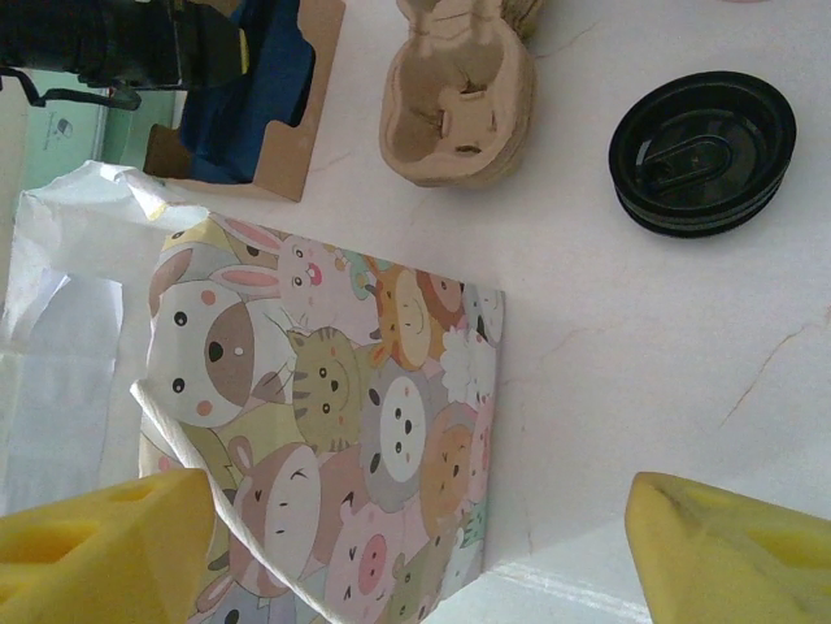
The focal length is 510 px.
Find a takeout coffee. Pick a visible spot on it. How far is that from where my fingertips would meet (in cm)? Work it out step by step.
Where the fingertips would meet: at (420, 494), depth ≈ 9.4 cm
Takeout coffee: at (701, 150), depth ≈ 29.1 cm
Forward = object depth - fingertip depth = 29.1 - 9.4 = 19.7 cm
Right of the fingertips ≈ 16.5 cm
Down from the fingertips ≈ -12.7 cm
Distance = √(forward² + right² + down²) = √(19.7² + 16.5² + (-12.7)²) = 28.7 cm
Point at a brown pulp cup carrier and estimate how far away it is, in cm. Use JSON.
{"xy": [456, 92], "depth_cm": 38.0}
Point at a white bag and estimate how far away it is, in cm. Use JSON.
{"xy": [338, 429], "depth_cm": 21.5}
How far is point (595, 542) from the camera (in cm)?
32.6
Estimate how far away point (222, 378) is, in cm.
17.1
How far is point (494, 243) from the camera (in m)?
0.389
